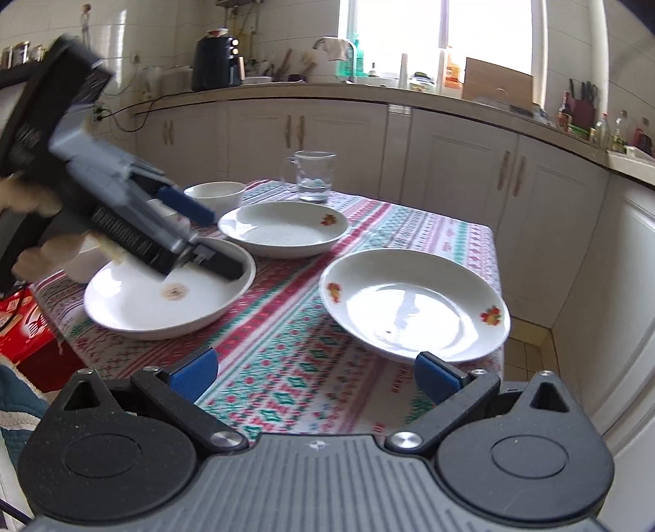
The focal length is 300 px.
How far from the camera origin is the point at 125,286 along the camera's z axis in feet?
0.954

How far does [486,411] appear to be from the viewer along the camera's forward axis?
77 mm

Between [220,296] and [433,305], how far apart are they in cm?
21.4

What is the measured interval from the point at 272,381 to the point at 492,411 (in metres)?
0.167

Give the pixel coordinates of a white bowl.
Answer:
(215,194)

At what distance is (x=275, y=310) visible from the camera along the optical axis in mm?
291

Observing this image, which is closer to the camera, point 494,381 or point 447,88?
point 494,381

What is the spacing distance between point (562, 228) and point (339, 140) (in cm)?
88.1

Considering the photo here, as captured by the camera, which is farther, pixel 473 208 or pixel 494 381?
pixel 473 208

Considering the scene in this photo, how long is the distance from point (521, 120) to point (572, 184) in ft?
0.915

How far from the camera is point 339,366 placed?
0.758 feet

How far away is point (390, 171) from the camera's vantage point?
1.035 m

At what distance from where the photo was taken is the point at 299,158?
53.1 cm

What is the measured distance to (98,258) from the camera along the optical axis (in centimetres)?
28.6

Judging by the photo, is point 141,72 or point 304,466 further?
point 141,72

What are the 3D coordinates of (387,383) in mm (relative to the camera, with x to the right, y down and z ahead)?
(51, 76, 217)

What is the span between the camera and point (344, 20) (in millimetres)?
1200

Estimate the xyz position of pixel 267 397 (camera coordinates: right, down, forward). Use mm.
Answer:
(-37, 81, 202)
